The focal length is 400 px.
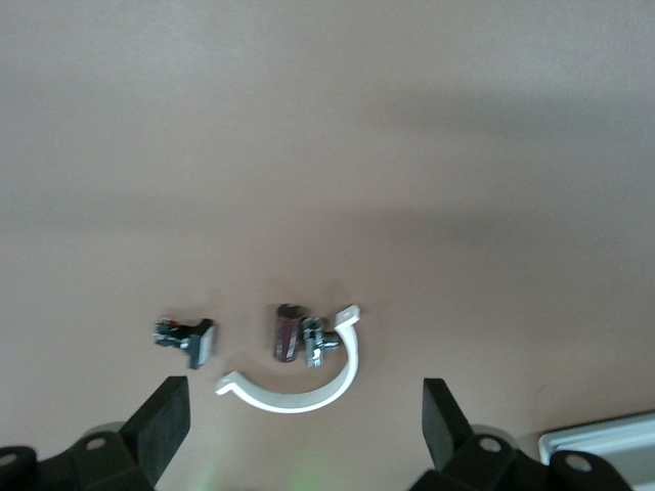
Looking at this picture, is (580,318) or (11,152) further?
(580,318)

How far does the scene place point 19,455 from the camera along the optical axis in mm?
98

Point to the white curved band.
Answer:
(312, 400)

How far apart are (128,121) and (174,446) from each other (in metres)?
0.32

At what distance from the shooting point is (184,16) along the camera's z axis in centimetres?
32.8

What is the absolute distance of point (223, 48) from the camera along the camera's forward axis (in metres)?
0.34

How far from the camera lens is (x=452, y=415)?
121 millimetres

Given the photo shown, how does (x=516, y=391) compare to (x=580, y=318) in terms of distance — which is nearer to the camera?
(x=580, y=318)

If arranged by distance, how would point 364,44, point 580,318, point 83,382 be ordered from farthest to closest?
point 83,382
point 580,318
point 364,44

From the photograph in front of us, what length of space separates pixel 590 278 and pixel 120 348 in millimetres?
545

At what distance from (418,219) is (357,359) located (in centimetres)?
18.2

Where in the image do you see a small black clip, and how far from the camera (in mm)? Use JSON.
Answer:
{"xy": [189, 341], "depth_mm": 437}

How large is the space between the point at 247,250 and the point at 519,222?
28.3 cm

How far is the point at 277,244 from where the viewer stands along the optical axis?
415 mm

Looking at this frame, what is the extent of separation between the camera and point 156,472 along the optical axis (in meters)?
0.12

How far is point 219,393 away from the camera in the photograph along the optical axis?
1.540 feet

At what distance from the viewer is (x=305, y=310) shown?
44.8 centimetres

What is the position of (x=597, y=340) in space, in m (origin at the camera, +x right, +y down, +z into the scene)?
(0.317, 0.107, 0.467)

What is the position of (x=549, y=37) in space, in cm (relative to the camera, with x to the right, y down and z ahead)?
(18.6, -18.1, 33.5)
